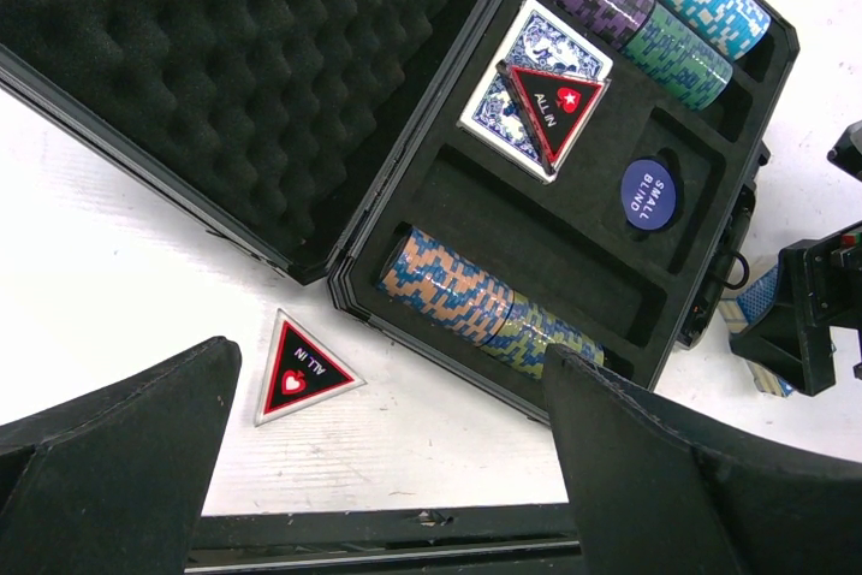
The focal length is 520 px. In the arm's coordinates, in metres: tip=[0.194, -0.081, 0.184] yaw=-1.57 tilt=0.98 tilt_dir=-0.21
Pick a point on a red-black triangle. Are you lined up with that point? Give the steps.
Red-black triangle: pixel (308, 373)
Where the gripper would land if it went straight down: (315, 337)
Gap right in the image ~ -0.004 m
Gap up in the image ~ -0.022 m
Image right, in the arm's axes = (cos(yaw), sin(yaw)) = (cos(-1.57), sin(-1.57)) = (0.001, -1.000)
Image up, in the arm's axes = (-sin(yaw), cos(yaw)) = (1.000, 0.001)
Move = gap right * image right + gap up * image up = -0.004 * (0.001, -1.000) + (-0.022) * (1.000, 0.001) = (-0.022, 0.004) m
New position = tip + move = (0.194, -0.081) + (-0.022, 0.004) = (0.172, -0.077) m
Length of the move = sqrt((-0.022)**2 + 0.004**2) = 0.022 m
Lined up (within 0.02 m)? 0.022 >= 0.02, so no
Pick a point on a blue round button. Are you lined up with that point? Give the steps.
Blue round button: pixel (647, 183)
Where the gripper would land if it went straight down: (315, 337)
Gap right in the image ~ 0.215 m
Gap up in the image ~ 0.104 m
Image right, in the arm's axes = (cos(yaw), sin(yaw)) = (cos(-1.57), sin(-1.57)) = (0.001, -1.000)
Image up, in the arm's axes = (-sin(yaw), cos(yaw)) = (1.000, 0.001)
Move = gap right * image right + gap up * image up = 0.215 * (0.001, -1.000) + 0.104 * (1.000, 0.001) = (0.104, -0.215) m
New position = tip + move = (0.194, -0.081) + (0.104, -0.215) = (0.298, -0.296) m
Length of the move = sqrt(0.104**2 + (-0.215)**2) = 0.239 m
Lined up (within 0.02 m)? 0.239 >= 0.02, so no
